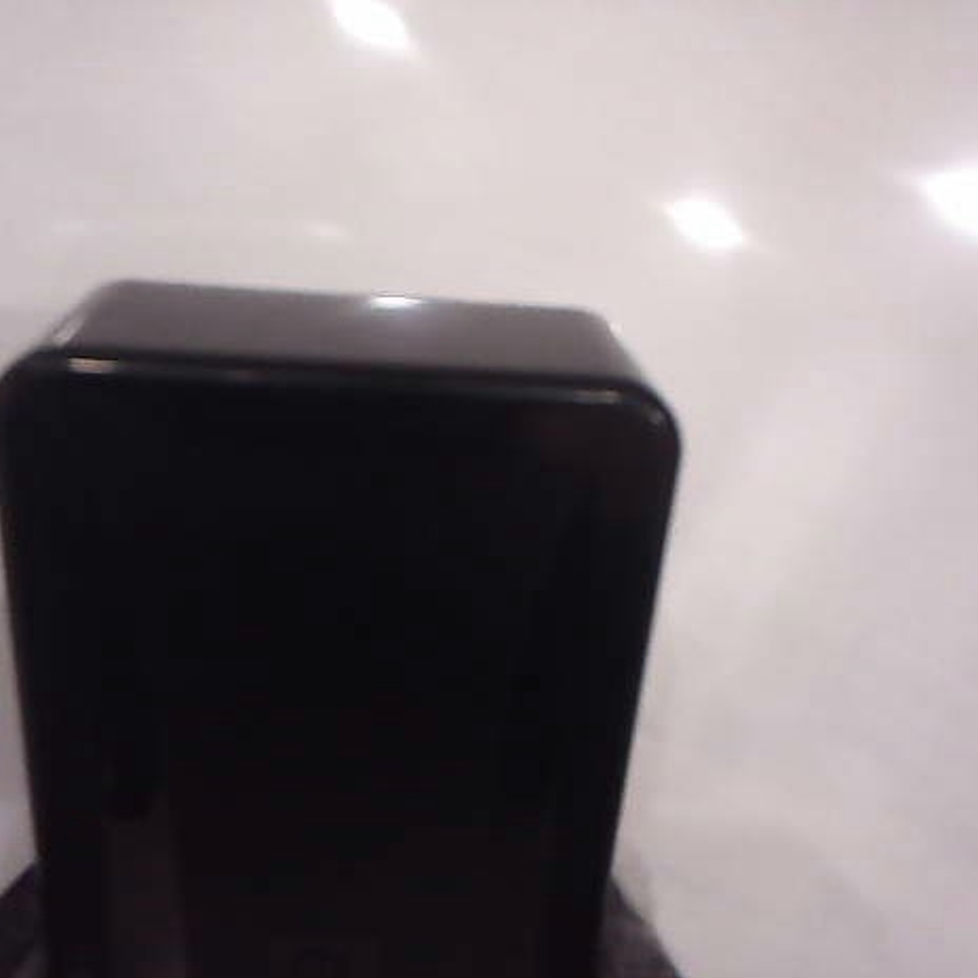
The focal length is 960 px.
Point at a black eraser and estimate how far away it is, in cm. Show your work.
Position in the image: (331, 654)
Opposite edges: (13, 647), (648, 647)
Apparent size = 648 - 13 = 635 px
Actual size ≈ 4.8 cm
Depth = focal length · actual size / apparent size = 960 · 4.8 / 635 = 7.3 cm
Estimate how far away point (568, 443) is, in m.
0.069
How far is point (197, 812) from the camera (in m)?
0.078
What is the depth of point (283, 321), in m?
0.073
